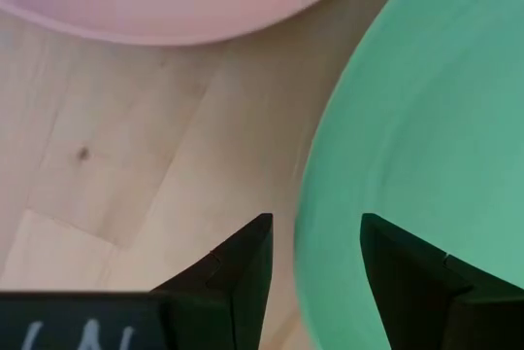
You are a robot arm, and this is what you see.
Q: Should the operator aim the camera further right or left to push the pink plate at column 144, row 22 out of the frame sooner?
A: right
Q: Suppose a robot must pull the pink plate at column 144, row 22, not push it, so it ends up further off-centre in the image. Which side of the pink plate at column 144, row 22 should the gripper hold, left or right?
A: left
